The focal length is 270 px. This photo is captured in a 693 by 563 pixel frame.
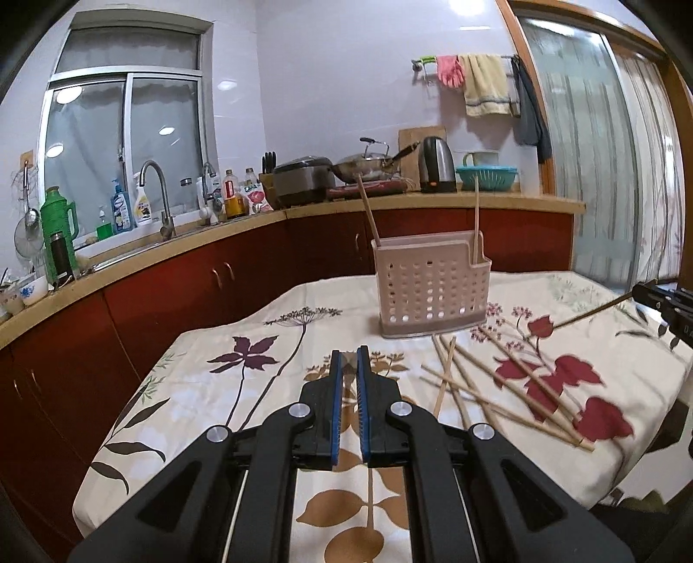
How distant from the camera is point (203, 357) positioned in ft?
1.38

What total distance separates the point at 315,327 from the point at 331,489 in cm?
31.4

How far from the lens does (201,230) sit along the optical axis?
0.78 metres

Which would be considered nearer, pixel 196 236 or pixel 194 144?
pixel 196 236

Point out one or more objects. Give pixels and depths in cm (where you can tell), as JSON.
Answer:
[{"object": "sink tap", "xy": [168, 226], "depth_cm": 97.8}, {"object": "kitchen counter", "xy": [390, 204], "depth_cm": 85.9}, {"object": "pink perforated utensil holder", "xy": [431, 284], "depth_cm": 37.6}, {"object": "chopstick", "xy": [594, 310]}, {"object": "table", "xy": [195, 390], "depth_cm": 33.1}]

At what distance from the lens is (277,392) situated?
324 mm

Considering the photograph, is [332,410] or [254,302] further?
[254,302]

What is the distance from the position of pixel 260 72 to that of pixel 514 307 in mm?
2166

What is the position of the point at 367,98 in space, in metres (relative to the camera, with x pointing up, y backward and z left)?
(1.098, -1.224, -0.112)

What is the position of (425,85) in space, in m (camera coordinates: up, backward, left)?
(1.097, -1.057, -0.409)

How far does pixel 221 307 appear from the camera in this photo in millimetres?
813

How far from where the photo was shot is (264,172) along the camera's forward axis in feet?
4.33

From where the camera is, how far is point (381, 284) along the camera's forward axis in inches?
15.15

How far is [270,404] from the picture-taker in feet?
0.99

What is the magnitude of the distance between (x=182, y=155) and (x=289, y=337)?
1.52m

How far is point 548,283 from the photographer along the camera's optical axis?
1.665 feet

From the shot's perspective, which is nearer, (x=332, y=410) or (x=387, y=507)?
(x=332, y=410)

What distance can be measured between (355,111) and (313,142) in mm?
342
